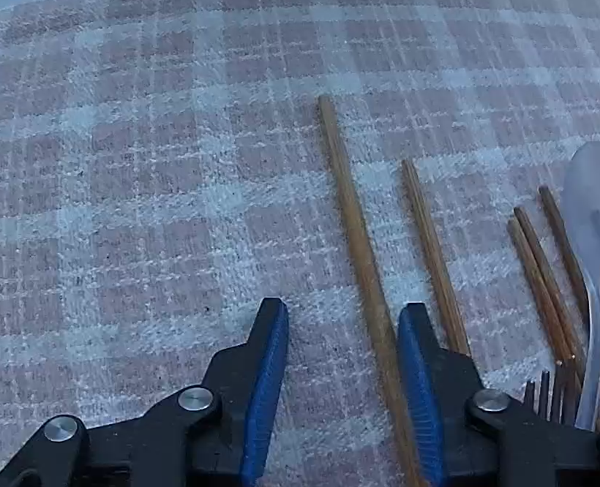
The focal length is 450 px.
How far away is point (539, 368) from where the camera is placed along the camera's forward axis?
5.29 inches

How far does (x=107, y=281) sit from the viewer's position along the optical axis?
12.7cm

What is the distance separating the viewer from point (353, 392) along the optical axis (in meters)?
0.126

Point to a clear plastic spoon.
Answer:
[598, 208]

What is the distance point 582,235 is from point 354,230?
0.094 meters

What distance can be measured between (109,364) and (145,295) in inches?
0.93

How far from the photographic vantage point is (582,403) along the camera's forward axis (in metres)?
0.128

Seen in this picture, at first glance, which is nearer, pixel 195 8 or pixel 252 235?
pixel 252 235

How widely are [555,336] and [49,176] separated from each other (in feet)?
0.591

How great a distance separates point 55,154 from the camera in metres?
0.136

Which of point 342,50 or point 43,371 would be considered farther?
point 342,50

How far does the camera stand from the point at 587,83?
0.182m

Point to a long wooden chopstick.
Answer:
(360, 237)

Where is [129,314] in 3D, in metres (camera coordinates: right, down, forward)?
(-0.050, 0.021, 0.125)

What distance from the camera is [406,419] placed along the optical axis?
0.124 meters

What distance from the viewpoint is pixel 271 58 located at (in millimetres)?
159

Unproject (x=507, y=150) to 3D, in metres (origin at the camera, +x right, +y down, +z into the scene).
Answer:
(0.081, -0.035, 0.160)

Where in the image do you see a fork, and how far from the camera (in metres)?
(546, 394), 0.130 metres

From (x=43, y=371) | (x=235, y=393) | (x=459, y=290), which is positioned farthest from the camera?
(x=459, y=290)

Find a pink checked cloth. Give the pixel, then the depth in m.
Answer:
(45,178), 0.133 m

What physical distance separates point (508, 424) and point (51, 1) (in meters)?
0.219
